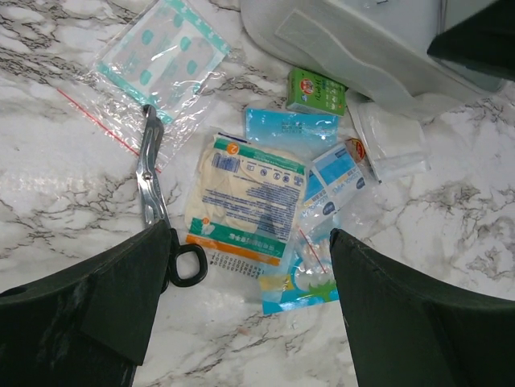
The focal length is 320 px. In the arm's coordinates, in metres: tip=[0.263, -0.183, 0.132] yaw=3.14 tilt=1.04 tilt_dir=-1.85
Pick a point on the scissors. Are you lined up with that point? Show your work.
Scissors: at (153, 201)
Where the gripper would land, going straight down: (190, 234)
Error right in the picture ≈ -0.030 m
Error up in the picture ≈ 0.026 m
Picture right, in the arm's axes = (cos(yaw), sin(yaw)) = (cos(3.14), sin(3.14)) = (-1.000, 0.002)
Picture up, in the arm's axes = (-sin(yaw), cos(yaw)) = (-0.002, -1.000)
Move = error right × picture right + error up × picture up = -0.030 × (-1.000, 0.002) + 0.026 × (-0.002, -1.000) = (0.030, -0.026) m
Target = tip + move = (0.263, -0.183) + (0.030, -0.026) = (0.293, -0.209) m
Length of the move = √(0.030² + (-0.026)²) = 0.040 m
Lined up (within 0.02 m)? 0.040 ≥ 0.02, so no
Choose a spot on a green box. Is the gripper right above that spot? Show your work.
Green box: at (314, 94)
Where the gripper would land, going straight down: (190, 234)
Error right in the picture ≈ 0.108 m
Error up in the picture ≈ 0.128 m
Picture right, in the arm's axes = (cos(yaw), sin(yaw)) = (cos(3.14), sin(3.14)) = (-1.000, 0.002)
Picture up, in the arm's axes = (-sin(yaw), cos(yaw)) = (-0.002, -1.000)
Move = error right × picture right + error up × picture up = 0.108 × (-1.000, 0.002) + 0.128 × (-0.002, -1.000) = (-0.108, -0.128) m
Target = tip + move = (0.263, -0.183) + (-0.108, -0.128) = (0.155, -0.311) m
Length of the move = √((-0.108)² + (-0.128)²) = 0.167 m
Lined up (within 0.02 m)? 0.167 ≥ 0.02, so no
